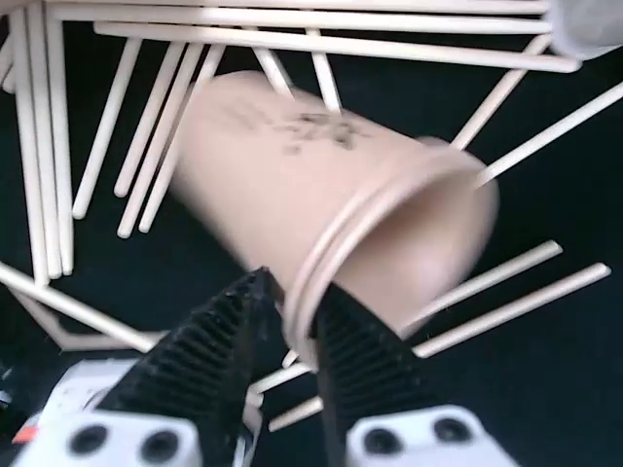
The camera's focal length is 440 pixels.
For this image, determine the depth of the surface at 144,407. I'd estimate 84 mm.
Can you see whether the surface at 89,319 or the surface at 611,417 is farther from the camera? Looks like the surface at 611,417.
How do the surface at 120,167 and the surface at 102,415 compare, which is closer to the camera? Pretty sure it's the surface at 102,415.
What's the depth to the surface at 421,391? Around 89 mm.
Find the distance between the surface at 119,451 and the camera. Depth: 71 mm.
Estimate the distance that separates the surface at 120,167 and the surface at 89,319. It comes to 74 mm.
